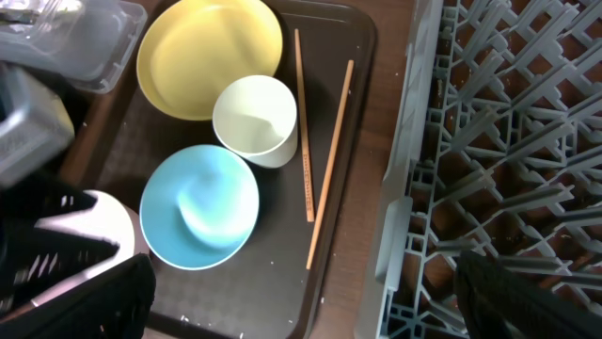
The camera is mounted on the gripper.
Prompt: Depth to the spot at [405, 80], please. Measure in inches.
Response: 12.3 in.

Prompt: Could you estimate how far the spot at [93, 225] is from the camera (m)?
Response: 0.322 m.

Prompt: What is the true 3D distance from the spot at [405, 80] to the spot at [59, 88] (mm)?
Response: 440 mm.

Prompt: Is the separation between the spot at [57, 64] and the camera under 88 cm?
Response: Yes.

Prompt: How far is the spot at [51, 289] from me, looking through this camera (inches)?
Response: 7.3 in.

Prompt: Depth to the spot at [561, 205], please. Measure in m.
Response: 0.283 m.

